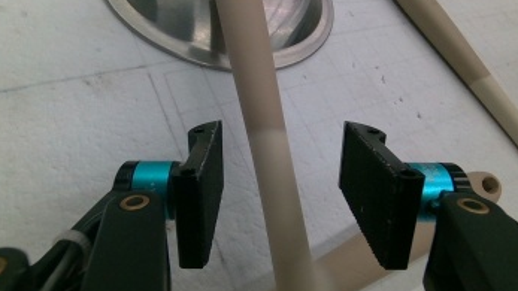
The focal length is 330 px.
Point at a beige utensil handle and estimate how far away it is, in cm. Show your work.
Pixel: (235, 8)
Edges: (249, 136), (285, 129)
Size in the image = √((285 − 249)² + (136 − 129)²) = 37 px
Real size ≈ 1.1 cm
Distance from the camera = focal length × real size ÷ size in the image = 330 × 1.1 ÷ 37 = 9.8 cm
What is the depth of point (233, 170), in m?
0.144
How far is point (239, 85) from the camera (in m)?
0.100
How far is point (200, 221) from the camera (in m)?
0.076
